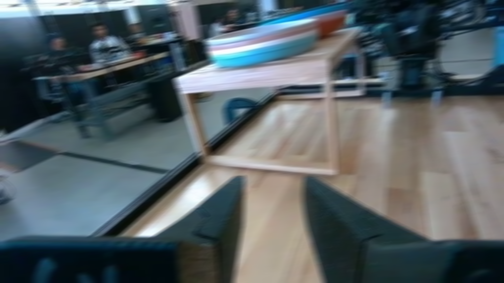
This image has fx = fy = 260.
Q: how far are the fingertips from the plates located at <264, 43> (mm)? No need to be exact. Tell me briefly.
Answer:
Around 280 millimeters to the plates located at <264, 43>.
